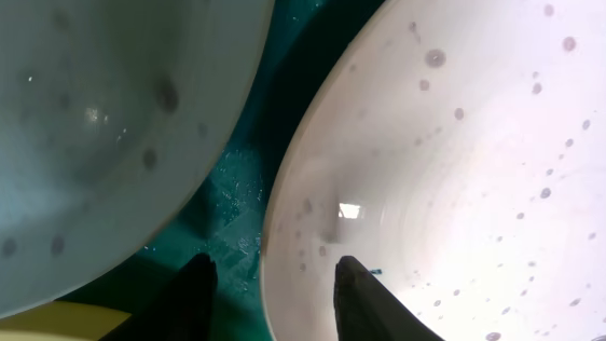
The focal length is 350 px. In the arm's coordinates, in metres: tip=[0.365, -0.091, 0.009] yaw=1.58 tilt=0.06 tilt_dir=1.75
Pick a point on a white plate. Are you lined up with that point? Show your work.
White plate: at (468, 147)
Where the gripper would land: (271, 250)
Gap right in the image ≈ 0.056 m
Gap up in the image ≈ 0.029 m
Image right, in the arm's axes = (cos(yaw), sin(yaw)) = (cos(1.58), sin(1.58)) = (-0.009, 1.000)
Image up, in the arm's axes = (-sin(yaw), cos(yaw)) = (-1.000, -0.009)
Move = gap right × image right + gap up × image up = 0.056 × (-0.009, 1.000) + 0.029 × (-1.000, -0.009) = (-0.030, 0.056) m
Goal = tip + move = (0.365, -0.091) + (-0.030, 0.056) = (0.335, -0.035) m
Length of the move = √((-0.030)² + 0.056²) = 0.064 m
Lined up (within 0.02 m)? 0.064 ≥ 0.02, so no
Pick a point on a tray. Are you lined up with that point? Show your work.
Tray: at (253, 158)
Where the gripper would land: (271, 250)
Gap right in the image ≈ -0.005 m
Gap up in the image ≈ 0.029 m
Image right, in the arm's axes = (cos(yaw), sin(yaw)) = (cos(1.58), sin(1.58)) = (-0.009, 1.000)
Image up, in the arm's axes = (-sin(yaw), cos(yaw)) = (-1.000, -0.009)
Move = gap right × image right + gap up × image up = -0.005 × (-0.009, 1.000) + 0.029 × (-1.000, -0.009) = (-0.029, -0.005) m
Goal = tip + move = (0.365, -0.091) + (-0.029, -0.005) = (0.336, -0.096) m
Length of the move = √((-0.029)² + (-0.005)²) = 0.029 m
Lined up (within 0.02 m)? 0.029 ≥ 0.02, so no
